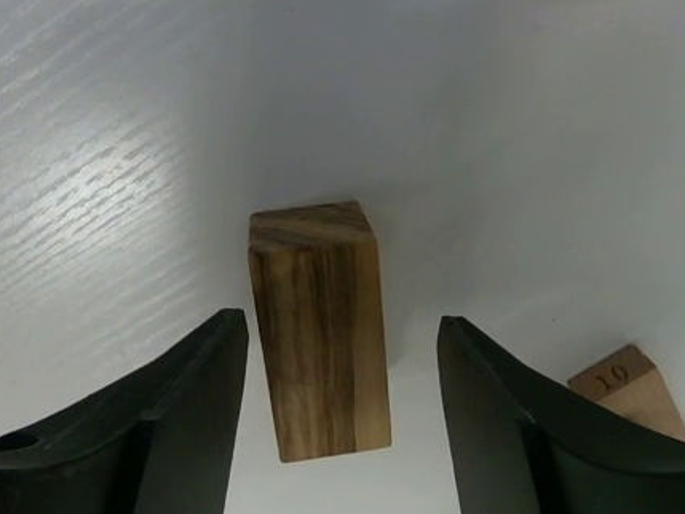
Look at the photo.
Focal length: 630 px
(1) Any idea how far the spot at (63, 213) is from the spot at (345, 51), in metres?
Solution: Straight line: 0.082m.
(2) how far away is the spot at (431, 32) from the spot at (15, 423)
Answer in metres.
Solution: Approximately 0.158m.
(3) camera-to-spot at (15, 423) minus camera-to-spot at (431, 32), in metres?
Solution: Roughly 0.029m.
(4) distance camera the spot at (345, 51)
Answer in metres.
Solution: 0.152m from the camera.
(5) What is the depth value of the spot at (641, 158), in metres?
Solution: Depth: 0.172m.
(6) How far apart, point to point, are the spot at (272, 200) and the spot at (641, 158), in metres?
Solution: Approximately 0.102m.
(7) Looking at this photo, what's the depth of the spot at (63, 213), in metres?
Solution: The camera is 0.159m from the spot at (63, 213).
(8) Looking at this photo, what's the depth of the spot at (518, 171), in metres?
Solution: It's 0.169m away.
